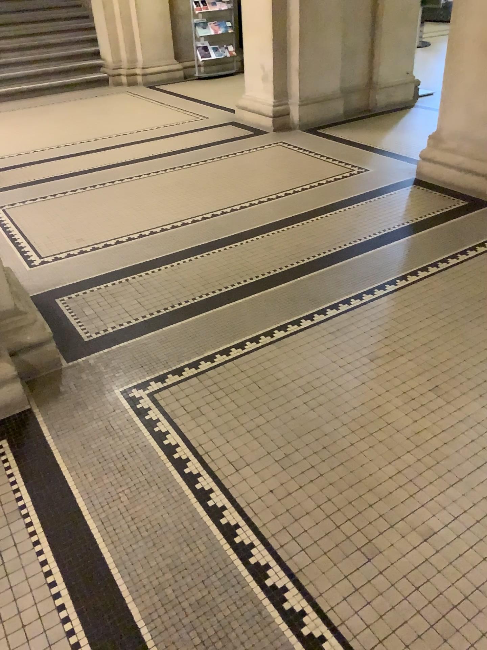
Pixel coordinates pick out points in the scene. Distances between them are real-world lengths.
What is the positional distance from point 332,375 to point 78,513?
1098 millimetres

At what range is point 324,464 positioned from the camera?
182 centimetres

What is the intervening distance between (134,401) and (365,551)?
1043mm

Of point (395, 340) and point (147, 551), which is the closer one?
point (147, 551)

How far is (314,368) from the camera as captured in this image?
7.45 feet

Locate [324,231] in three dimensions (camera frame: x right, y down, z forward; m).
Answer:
(0.53, -0.56, 3.47)

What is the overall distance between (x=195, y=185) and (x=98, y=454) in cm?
289

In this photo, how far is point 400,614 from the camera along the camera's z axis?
1392mm

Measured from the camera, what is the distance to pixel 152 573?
1510 millimetres

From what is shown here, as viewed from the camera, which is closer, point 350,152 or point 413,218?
point 413,218

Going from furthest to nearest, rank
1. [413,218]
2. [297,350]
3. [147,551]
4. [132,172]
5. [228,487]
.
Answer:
[132,172] > [413,218] > [297,350] > [228,487] > [147,551]

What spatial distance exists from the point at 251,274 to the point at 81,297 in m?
0.93

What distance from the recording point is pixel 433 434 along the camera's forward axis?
1905 mm

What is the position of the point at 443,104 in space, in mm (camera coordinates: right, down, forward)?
(1440, -1526, 3848)

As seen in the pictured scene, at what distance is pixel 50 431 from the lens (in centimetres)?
202

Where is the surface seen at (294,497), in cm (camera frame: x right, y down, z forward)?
(16, 57, 171)

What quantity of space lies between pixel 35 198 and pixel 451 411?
11.7ft

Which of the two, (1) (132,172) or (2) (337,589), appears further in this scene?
(1) (132,172)

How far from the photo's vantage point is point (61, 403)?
7.07 feet

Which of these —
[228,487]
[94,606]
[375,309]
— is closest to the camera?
[94,606]

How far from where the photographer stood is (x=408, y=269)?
2.97m

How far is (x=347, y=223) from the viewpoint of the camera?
356 centimetres

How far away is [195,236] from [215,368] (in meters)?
1.43
